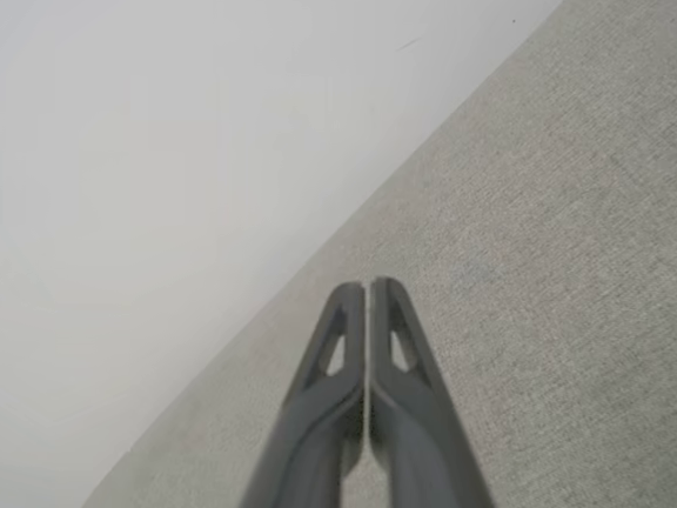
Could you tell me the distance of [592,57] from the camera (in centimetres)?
30.1

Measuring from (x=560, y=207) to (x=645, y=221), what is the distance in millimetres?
47

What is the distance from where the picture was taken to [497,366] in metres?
0.246

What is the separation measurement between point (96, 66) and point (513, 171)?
0.336 metres

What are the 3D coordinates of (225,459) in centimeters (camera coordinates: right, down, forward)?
(-7.9, 14.3, 42.2)

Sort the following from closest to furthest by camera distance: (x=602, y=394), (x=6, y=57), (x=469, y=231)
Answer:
1. (x=602, y=394)
2. (x=469, y=231)
3. (x=6, y=57)

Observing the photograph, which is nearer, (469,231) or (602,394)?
(602,394)

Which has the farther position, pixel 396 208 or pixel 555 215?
pixel 396 208

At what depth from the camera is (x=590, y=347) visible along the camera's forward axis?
0.702 feet

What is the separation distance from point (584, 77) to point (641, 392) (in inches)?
7.00

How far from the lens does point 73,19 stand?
426mm

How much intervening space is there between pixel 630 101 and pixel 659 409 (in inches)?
5.67

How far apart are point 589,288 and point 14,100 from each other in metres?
0.450

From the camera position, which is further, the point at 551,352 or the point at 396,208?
the point at 396,208

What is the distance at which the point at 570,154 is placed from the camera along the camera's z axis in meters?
0.273

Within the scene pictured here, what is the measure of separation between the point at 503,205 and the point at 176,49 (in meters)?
0.297

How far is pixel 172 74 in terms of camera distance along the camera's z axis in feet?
1.513

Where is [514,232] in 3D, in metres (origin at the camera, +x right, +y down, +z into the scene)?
(0.085, -0.010, 0.278)

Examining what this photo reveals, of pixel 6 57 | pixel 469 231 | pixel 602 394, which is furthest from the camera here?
pixel 6 57

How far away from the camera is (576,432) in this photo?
20.4 centimetres

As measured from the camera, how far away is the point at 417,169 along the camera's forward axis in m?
0.403

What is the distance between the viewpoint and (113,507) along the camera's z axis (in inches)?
23.79

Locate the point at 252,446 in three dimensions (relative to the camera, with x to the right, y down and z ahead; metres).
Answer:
(-0.056, 0.125, 0.394)
